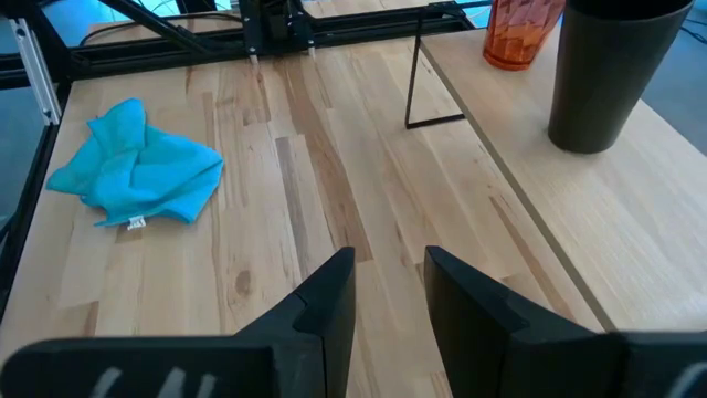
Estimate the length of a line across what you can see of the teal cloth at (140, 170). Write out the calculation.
True size ≈ 13.7 cm
Edge pixels: (104, 225), (166, 134)
Size in the image = √((166 - 104)² + (225 - 134)²) = 110 px
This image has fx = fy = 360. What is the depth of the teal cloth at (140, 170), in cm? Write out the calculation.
Depth = focal length · true size / size in the image = 360 · 13.7 / 110 = 44.8 cm
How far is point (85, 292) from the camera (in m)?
0.399
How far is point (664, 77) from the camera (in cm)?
203.3
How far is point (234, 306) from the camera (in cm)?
39.7
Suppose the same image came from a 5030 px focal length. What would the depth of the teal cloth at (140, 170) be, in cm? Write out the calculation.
Depth = focal length · true size / size in the image = 5030 · 13.7 / 110 = 626.5 cm
